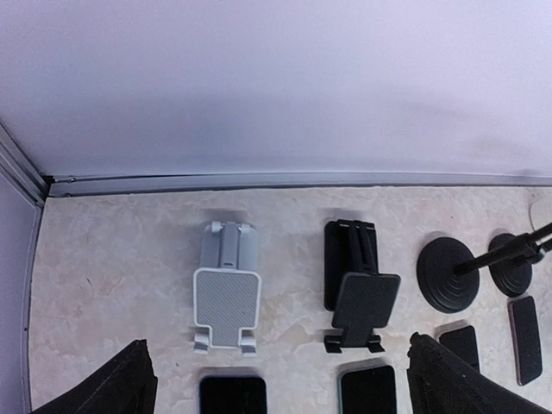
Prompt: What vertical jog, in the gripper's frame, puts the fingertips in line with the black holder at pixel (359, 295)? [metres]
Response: Down: 0.129m.

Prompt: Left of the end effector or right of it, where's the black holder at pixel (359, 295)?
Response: Right.

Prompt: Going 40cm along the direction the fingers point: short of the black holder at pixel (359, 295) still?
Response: No.

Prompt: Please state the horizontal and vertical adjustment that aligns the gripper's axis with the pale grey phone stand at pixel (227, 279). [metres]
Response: Left: 0.048m; down: 0.099m.

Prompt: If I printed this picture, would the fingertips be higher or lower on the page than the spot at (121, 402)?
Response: Higher.

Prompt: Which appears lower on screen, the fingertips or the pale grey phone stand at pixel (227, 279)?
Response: The fingertips.

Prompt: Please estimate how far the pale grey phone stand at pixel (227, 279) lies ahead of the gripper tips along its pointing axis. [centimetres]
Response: 16.1cm.

